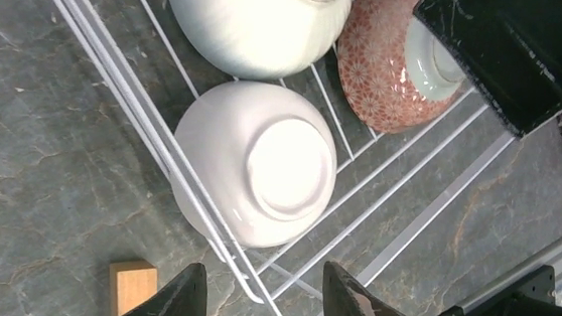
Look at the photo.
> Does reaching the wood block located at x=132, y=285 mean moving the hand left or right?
Left
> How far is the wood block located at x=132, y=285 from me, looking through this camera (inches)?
10.5 inches
